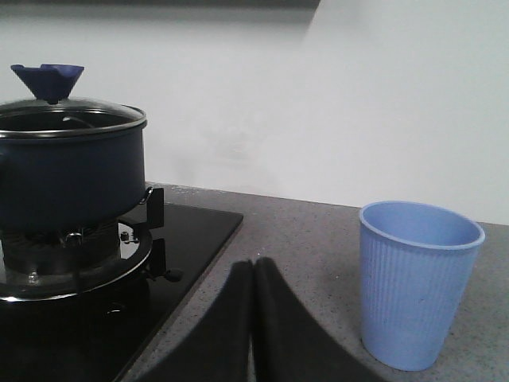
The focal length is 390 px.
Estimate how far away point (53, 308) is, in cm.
33.0
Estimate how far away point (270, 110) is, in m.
0.587
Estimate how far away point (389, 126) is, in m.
0.555
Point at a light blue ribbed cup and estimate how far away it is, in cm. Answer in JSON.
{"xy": [419, 248], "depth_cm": 23.7}
